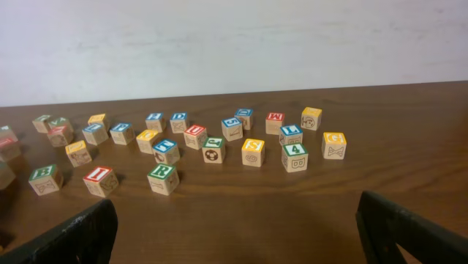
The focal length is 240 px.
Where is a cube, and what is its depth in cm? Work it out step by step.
Position in the image: (333, 141)
Opposite edges: (333, 158), (334, 132)
Size in the image = √((334 - 333)² + (158 - 132)²) = 26 px
Actual size ≈ 4.0 cm
Depth = focal length × actual size / size in the image = 240 × 4.0 / 26 = 36.9 cm
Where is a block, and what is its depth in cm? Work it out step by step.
Position in the image: (101, 182)
Opposite edges: (89, 191), (113, 171)
Size in the image = √((113 - 89)² + (191 - 171)²) = 31 px
Actual size ≈ 4.4 cm
Depth = focal length × actual size / size in the image = 240 × 4.4 / 31 = 34.1 cm
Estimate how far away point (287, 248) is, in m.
0.25
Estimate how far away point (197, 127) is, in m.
0.42
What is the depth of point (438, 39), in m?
0.53
